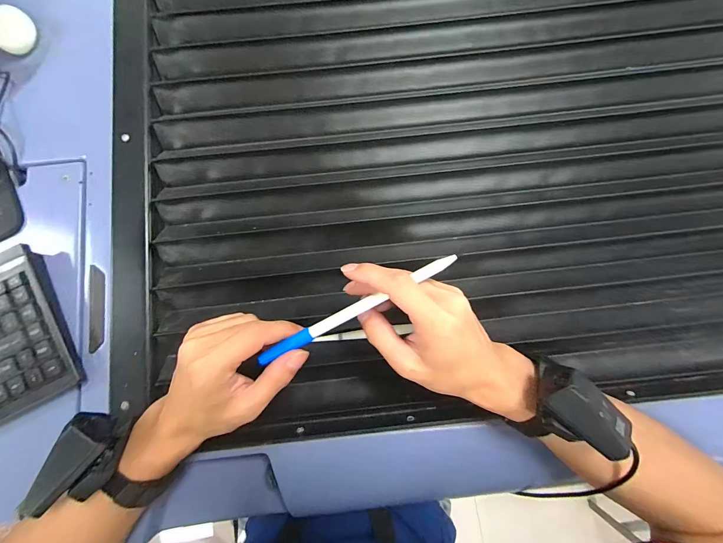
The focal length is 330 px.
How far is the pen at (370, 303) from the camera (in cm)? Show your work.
Edge pixels: (257, 362), (457, 255)
Real span parallel to the image plane: about 17.3 cm
Apparent span = sqrt((457 - 257)^2 + (362 - 255)^2) = 227 px
Distance from the camera = focal length * real span / apparent span = 330 * 17.3 / 227 = 25.1 cm
